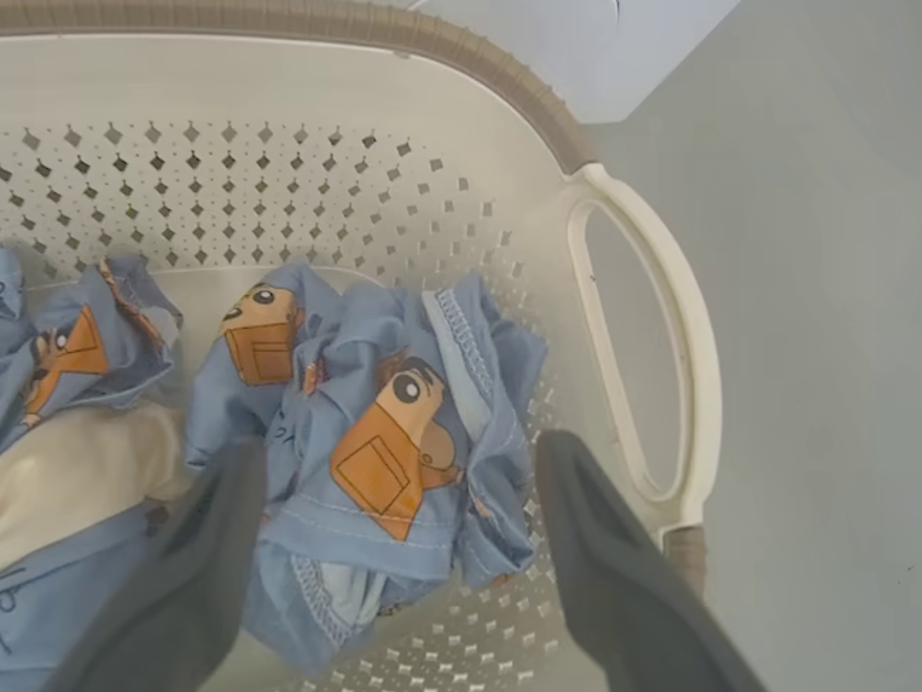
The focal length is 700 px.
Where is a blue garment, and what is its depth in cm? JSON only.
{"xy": [386, 410], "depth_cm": 19.3}
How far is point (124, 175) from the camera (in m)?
0.25
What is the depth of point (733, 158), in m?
0.40
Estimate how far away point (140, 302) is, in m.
0.27
